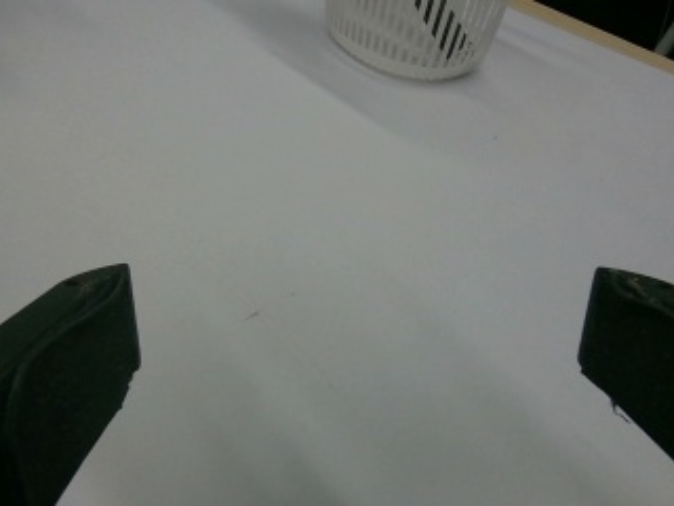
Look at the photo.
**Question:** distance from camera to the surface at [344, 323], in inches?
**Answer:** 7.5 inches

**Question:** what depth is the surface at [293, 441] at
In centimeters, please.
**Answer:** 15.7 centimeters

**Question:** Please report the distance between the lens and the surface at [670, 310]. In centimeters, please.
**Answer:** 7.3 centimeters

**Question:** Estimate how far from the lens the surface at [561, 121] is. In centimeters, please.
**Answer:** 30.9 centimeters

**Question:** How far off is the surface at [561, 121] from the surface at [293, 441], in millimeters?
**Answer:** 270 millimeters

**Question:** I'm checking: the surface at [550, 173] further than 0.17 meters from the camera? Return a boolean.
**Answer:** True

